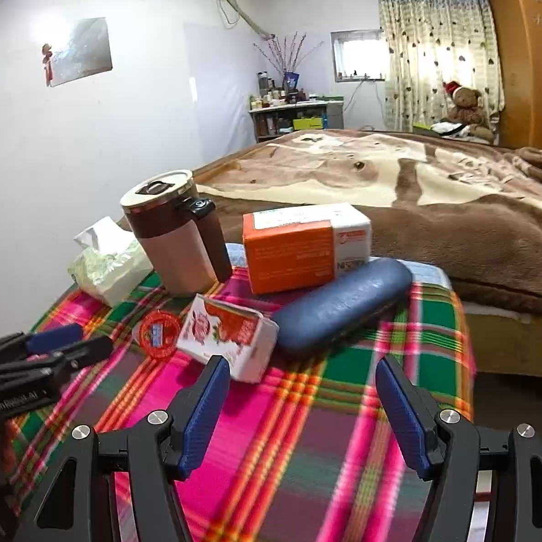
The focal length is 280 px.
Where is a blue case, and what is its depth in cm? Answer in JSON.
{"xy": [343, 304], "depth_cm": 24.2}
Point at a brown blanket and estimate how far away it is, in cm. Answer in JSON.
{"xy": [466, 208], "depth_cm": 47.4}
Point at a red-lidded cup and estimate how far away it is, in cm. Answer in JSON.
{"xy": [160, 332], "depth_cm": 23.6}
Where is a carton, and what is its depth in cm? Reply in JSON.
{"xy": [229, 336], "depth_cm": 20.5}
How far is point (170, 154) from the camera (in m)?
1.459
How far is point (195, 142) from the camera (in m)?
1.619
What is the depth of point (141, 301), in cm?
32.0
